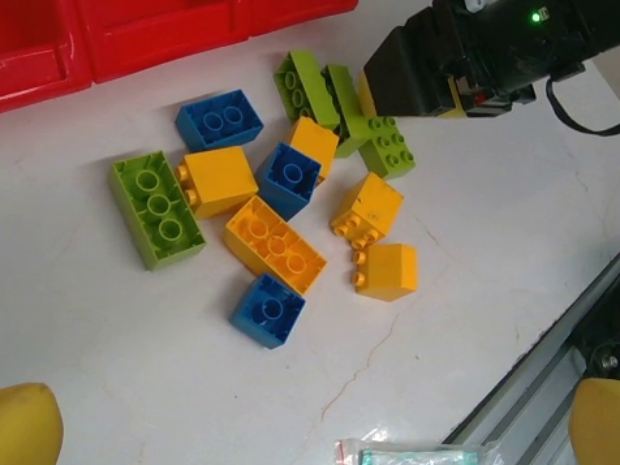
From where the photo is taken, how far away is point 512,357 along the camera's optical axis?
1.342 feet

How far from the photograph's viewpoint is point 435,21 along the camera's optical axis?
0.312m

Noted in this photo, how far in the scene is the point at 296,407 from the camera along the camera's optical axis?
1.019 ft

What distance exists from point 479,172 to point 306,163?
0.702 ft

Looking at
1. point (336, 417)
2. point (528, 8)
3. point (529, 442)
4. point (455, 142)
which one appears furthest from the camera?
point (455, 142)

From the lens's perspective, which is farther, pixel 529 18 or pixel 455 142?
pixel 455 142

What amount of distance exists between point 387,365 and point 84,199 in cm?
22.1

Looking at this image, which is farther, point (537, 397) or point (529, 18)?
point (537, 397)

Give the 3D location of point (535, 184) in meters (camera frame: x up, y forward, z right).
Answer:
(0.048, 0.510, 0.225)

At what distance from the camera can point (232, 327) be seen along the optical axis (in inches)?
12.18

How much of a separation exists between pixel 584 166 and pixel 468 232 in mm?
225

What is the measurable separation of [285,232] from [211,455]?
0.443 ft

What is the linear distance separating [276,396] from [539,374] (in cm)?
23.7

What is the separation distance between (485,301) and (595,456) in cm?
34.3

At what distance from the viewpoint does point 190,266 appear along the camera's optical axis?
1.019 feet

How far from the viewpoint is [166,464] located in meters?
0.266

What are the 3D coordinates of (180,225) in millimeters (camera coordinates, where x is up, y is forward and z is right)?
(4, 293, -74)

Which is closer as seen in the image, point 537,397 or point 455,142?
point 537,397

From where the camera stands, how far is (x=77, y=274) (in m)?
0.278

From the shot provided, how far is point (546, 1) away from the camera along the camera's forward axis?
11.03 inches

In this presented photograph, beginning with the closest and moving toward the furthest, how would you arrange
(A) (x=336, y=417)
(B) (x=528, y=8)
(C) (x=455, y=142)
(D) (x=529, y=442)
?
1. (B) (x=528, y=8)
2. (A) (x=336, y=417)
3. (D) (x=529, y=442)
4. (C) (x=455, y=142)

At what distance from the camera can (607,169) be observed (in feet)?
1.930

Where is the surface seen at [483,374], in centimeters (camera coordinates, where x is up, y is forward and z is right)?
(-10.7, 38.8, 13.1)
